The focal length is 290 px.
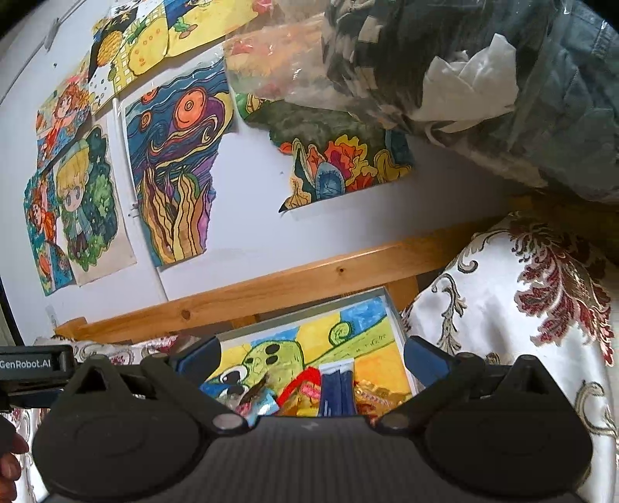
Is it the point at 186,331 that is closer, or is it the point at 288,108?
the point at 288,108

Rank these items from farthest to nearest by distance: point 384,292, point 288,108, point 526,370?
point 288,108, point 384,292, point 526,370

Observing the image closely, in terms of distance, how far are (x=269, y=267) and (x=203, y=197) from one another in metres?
0.178

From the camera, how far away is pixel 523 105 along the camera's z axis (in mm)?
143

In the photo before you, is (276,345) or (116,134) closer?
(276,345)

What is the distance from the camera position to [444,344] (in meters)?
0.270

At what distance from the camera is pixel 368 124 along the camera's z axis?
42.5 cm

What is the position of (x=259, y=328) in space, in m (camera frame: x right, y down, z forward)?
(-0.085, 0.094, 0.446)

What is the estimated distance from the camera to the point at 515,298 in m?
0.215

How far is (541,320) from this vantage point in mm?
179

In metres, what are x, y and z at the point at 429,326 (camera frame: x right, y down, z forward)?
(0.132, 0.065, 0.302)

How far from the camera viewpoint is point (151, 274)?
539 mm

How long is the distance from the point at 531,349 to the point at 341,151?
1.295 ft

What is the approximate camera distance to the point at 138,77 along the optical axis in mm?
432

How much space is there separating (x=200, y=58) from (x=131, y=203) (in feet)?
1.083

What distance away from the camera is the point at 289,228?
0.486 m

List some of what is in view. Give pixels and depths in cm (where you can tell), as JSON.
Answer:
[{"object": "clear plastic bag", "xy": [464, 77]}, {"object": "dark blue box", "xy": [337, 391], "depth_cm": 27.1}, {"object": "red-edged packet", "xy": [300, 387], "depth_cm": 32.2}]
